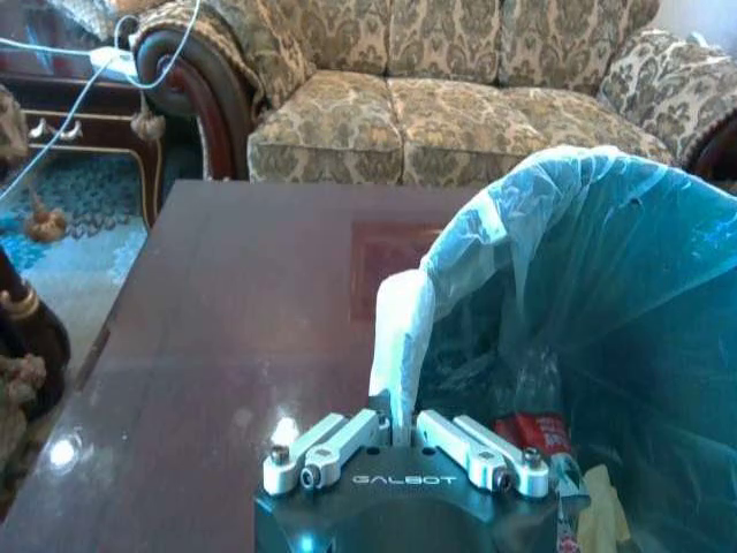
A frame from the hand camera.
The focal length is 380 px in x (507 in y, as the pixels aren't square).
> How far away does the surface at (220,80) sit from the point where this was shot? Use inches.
45.3
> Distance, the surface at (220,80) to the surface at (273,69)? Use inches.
7.5
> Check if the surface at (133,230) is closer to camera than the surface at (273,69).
No.
